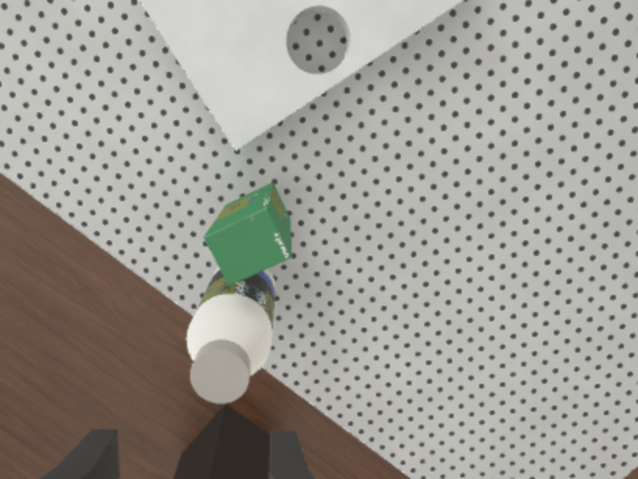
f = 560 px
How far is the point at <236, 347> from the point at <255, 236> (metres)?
0.059
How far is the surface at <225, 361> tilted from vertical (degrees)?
89
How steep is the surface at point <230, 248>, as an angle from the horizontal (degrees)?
0
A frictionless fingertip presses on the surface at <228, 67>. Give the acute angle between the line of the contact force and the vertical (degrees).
0
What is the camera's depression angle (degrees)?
77
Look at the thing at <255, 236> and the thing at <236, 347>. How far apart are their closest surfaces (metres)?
0.012
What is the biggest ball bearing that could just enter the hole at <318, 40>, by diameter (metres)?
0.041
